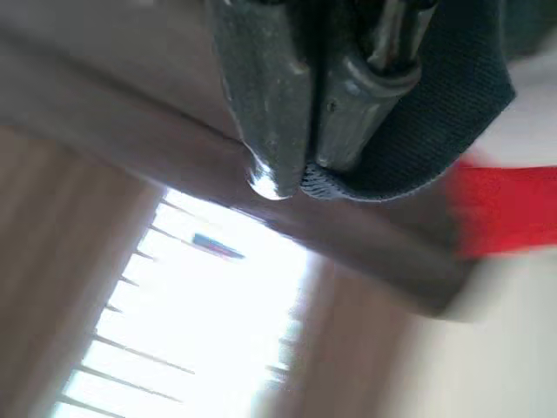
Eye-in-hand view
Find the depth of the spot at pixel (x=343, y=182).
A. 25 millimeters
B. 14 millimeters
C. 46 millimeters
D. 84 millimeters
D
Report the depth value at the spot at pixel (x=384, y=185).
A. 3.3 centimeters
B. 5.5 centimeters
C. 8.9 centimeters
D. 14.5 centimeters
C
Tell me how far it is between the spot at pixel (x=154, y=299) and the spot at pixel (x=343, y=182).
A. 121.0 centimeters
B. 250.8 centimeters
A
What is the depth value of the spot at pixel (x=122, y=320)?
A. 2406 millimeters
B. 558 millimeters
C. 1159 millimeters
C
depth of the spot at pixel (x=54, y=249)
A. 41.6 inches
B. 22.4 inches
A
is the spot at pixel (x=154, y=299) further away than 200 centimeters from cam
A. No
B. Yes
A
